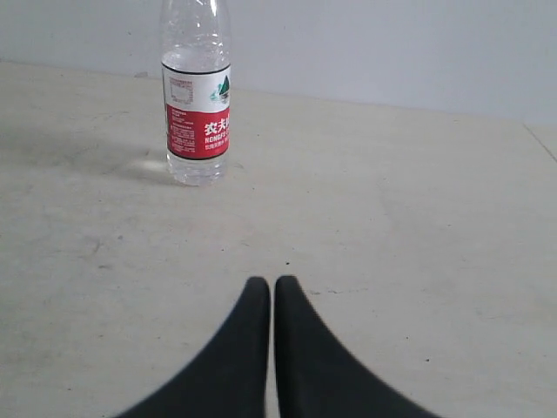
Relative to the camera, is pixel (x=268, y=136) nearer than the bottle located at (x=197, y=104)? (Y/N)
N.
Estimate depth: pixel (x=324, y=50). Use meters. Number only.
0.627
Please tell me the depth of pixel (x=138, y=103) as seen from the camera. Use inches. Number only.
23.7
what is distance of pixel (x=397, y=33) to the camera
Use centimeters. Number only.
60.5
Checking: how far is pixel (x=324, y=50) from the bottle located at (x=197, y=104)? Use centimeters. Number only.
29.2
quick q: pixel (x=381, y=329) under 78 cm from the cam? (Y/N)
Y.
